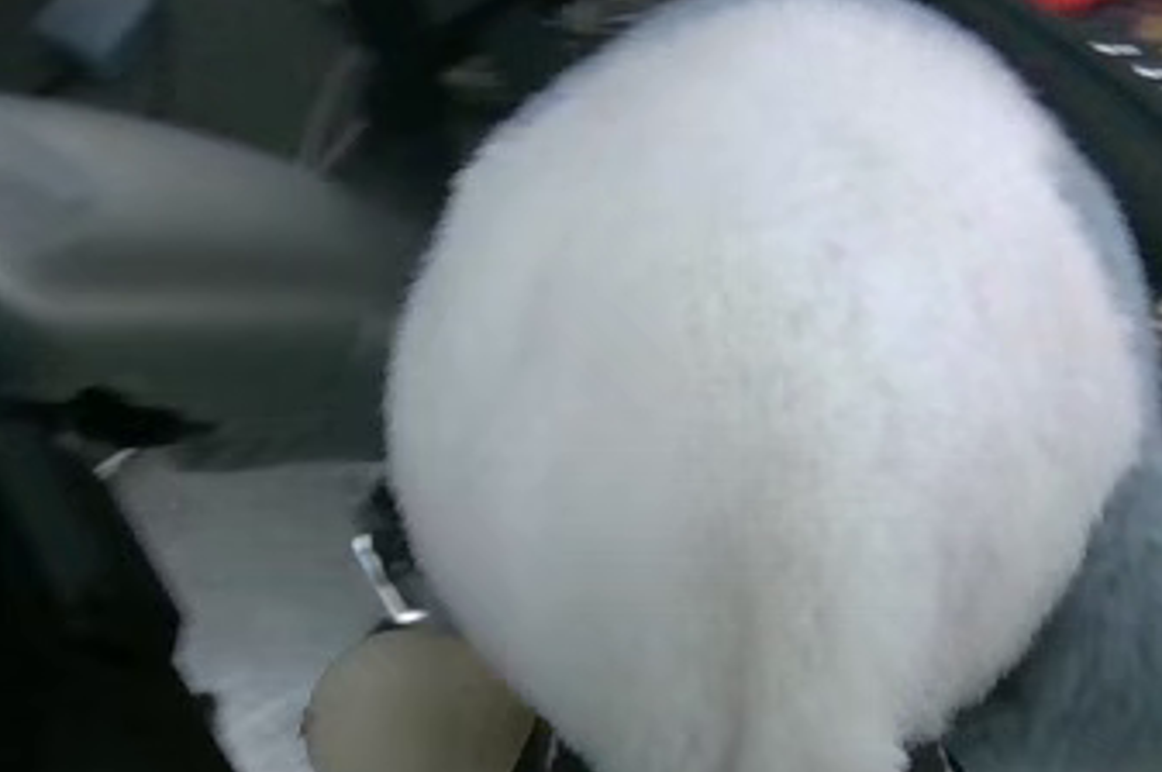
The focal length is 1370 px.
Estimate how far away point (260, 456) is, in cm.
46.8
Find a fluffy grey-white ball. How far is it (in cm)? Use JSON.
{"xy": [756, 398], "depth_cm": 6.5}
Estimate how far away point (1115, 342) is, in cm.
7.8
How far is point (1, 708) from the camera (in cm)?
25.0
